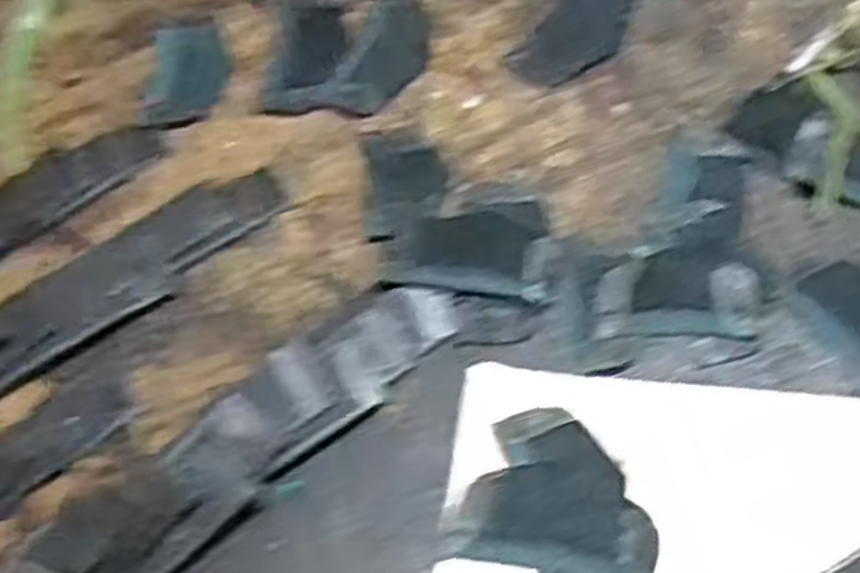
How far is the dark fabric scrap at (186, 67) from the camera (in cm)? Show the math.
Edge pixels: (185, 22), (185, 124)
True span ≈ 4.5 cm
Span in the image = 124 - 22 = 102 px
Focal length ≈ 1040 px
Depth = focal length · true span / span in the image = 1040 · 4.5 / 102 = 45.9 cm
